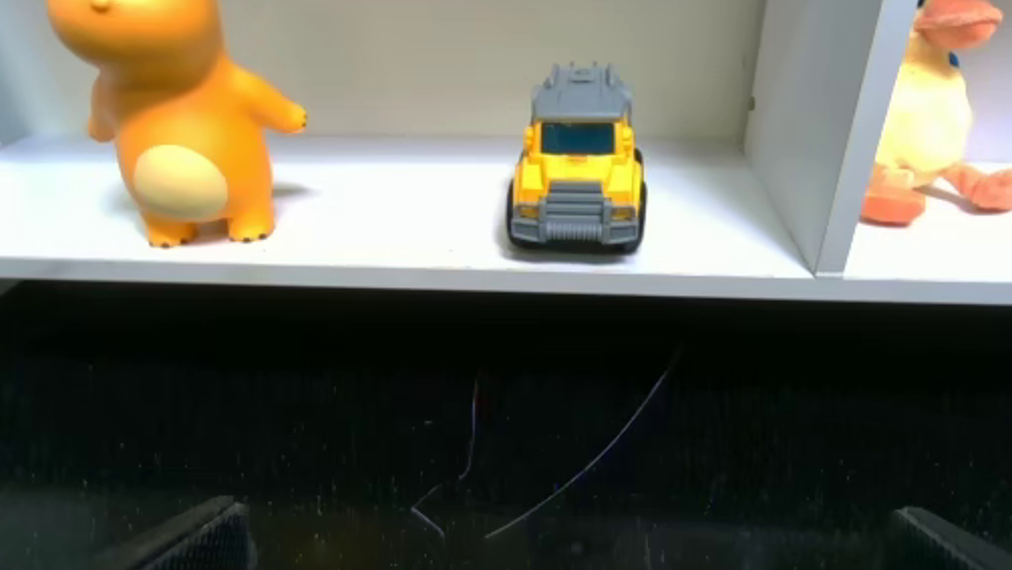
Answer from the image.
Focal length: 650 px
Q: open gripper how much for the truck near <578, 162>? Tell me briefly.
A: Just about 55 mm.
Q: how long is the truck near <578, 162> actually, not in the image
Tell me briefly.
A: About 81 mm.
